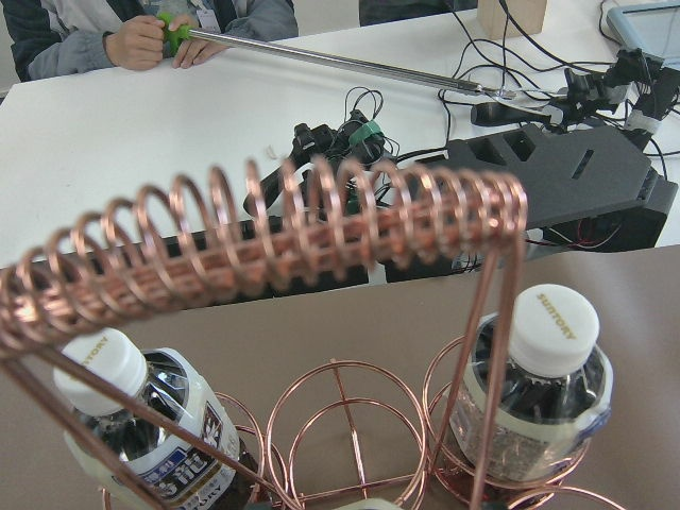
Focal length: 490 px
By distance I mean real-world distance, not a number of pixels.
Point column 470, row 203 from point column 99, row 405, distance? Round it. 7 inches
Estimate how far from the lens point column 99, row 405 is. Round it. 8 inches
Estimate how far from the lens point column 71, row 51 is. Round it. 39 inches
Depth to point column 320, row 244, please. Round it. 3 inches
Camera-to-point column 470, row 203 range? Round it. 3 inches
If I'm looking through this camera, how far away is point column 663, row 141? Round it. 26 inches
Estimate how far from the lens point column 494, row 466 is. Round it. 9 inches
Report the depth value at point column 336, row 167. Round it. 23 inches
